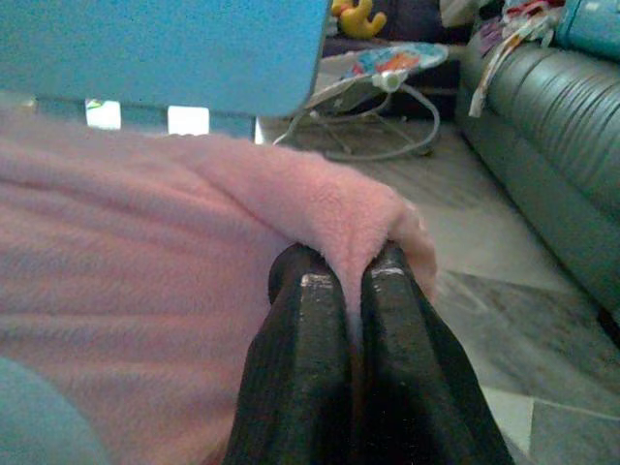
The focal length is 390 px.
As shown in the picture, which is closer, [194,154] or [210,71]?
[194,154]

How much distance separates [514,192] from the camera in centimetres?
102.0

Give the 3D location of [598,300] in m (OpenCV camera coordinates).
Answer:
(0.556, 0.136, 0.751)

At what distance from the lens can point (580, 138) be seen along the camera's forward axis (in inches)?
28.70

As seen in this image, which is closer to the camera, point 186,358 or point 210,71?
point 186,358

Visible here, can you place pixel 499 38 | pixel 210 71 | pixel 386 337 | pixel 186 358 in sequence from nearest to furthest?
pixel 386 337 < pixel 186 358 < pixel 210 71 < pixel 499 38

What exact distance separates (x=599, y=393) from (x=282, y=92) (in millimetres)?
703

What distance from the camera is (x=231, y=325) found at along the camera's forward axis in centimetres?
9.4

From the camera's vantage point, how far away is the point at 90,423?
79mm

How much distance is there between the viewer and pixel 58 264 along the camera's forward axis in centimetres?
9.4

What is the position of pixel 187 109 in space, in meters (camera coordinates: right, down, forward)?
(-0.114, -0.111, 0.362)

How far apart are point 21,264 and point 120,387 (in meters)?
0.039

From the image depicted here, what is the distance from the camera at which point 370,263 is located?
0.243ft

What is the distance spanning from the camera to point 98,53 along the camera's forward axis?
349 millimetres

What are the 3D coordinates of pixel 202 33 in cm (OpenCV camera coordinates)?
(-9.1, -16.7, 33.0)

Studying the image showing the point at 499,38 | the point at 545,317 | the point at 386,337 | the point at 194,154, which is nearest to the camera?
the point at 386,337

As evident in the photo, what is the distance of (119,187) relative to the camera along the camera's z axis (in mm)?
110

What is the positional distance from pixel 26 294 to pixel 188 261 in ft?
0.119

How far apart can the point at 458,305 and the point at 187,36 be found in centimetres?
69.3

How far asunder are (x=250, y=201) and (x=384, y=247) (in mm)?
40

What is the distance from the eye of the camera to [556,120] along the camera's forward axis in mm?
807

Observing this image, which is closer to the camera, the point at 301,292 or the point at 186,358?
the point at 301,292

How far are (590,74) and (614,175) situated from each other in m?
0.261
